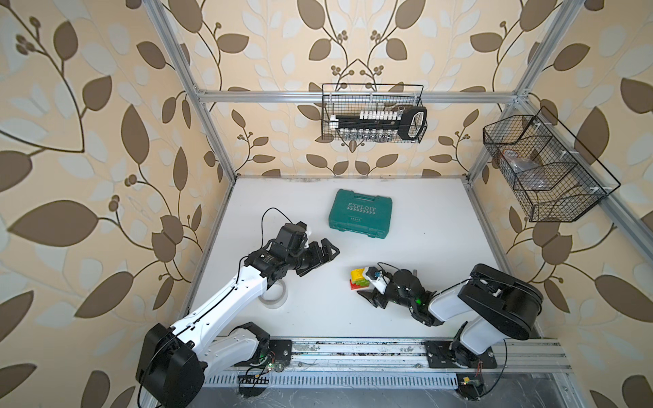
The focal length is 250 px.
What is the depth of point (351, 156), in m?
1.17
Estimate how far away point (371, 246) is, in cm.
99.9
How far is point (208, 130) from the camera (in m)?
1.03
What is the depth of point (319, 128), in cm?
84.8
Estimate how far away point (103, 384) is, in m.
0.61
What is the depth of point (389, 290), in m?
0.78
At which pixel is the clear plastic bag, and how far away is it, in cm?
(530, 174), 71.2 cm
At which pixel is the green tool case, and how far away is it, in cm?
(371, 215), 103.2 cm
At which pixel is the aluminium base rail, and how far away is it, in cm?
(310, 355), 76.4 cm
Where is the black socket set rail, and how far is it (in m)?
(409, 122), 0.852 m
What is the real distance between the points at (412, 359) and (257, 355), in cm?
45.0
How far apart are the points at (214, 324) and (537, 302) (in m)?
0.59
